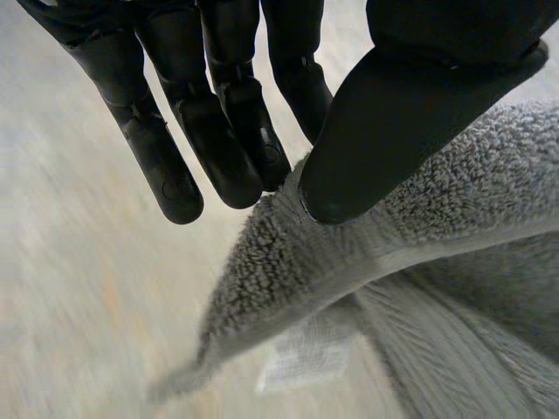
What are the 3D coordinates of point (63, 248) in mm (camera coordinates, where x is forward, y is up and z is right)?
(545, -58, -348)

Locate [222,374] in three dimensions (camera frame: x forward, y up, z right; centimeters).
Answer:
(49.4, -23.4, -8.4)

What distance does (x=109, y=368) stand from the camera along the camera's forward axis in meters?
0.482

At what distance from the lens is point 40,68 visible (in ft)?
2.261

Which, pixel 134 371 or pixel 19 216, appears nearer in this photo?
pixel 134 371

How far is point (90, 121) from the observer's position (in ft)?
2.113

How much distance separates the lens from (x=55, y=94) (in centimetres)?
66.4

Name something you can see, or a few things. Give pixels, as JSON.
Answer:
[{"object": "white label", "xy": [307, 353]}, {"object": "towel", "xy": [454, 219]}]

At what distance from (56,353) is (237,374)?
0.845 feet

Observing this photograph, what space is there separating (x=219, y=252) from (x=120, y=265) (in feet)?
0.510

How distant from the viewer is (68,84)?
0.676m

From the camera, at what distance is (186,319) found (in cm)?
51.6

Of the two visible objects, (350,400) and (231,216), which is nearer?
(350,400)

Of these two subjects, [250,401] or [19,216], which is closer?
[250,401]

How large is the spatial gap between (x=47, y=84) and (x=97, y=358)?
1.768 feet

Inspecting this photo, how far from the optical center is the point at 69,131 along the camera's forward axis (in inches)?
24.97

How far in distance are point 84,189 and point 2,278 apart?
179 mm

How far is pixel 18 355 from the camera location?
476 mm
